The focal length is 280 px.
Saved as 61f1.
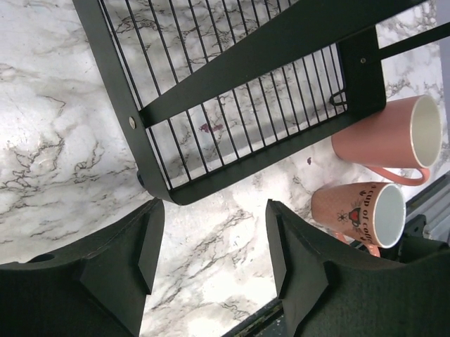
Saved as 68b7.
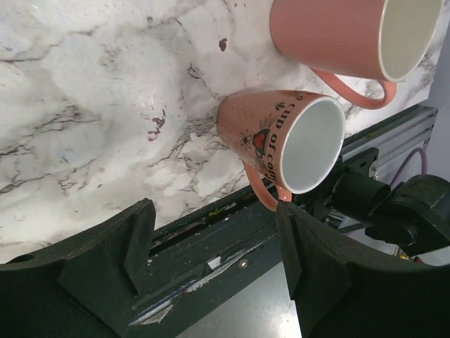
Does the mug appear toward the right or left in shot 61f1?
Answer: Right
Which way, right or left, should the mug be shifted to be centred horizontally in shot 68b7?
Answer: Left
